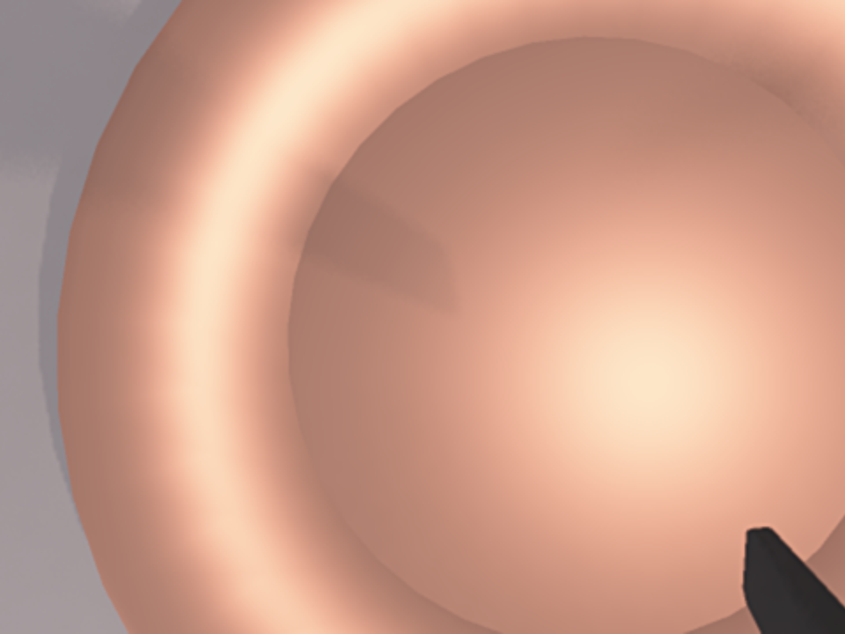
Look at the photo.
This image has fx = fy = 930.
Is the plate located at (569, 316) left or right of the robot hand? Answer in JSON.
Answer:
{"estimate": "right"}
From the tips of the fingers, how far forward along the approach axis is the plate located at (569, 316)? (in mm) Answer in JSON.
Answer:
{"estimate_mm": 70}
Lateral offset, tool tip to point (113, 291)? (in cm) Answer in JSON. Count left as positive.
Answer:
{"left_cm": 5.3}
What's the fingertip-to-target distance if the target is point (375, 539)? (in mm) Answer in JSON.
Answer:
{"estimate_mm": 70}
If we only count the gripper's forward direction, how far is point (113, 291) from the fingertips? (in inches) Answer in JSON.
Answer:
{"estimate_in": 3.1}
